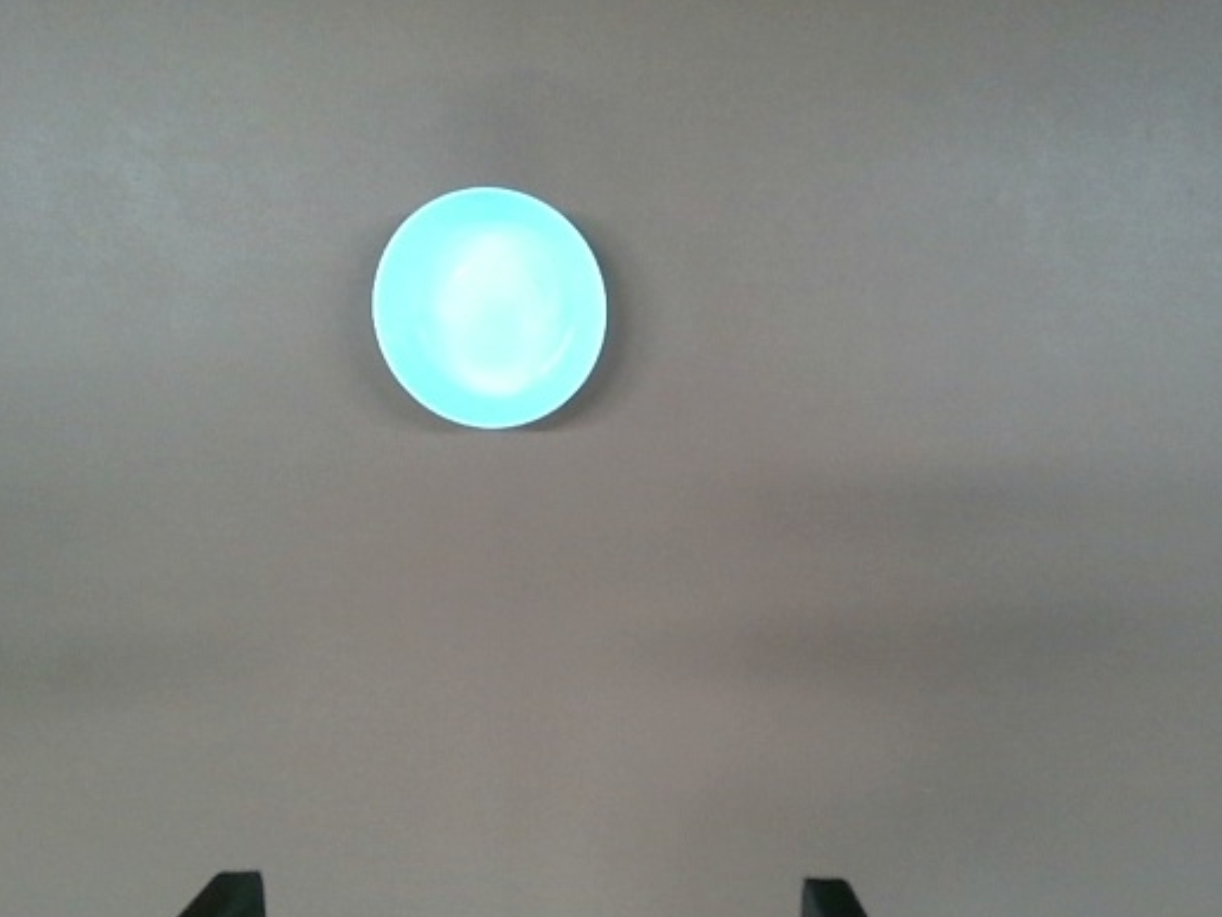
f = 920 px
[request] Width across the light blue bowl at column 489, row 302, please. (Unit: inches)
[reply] 5 in
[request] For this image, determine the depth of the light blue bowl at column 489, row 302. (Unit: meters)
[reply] 0.51 m
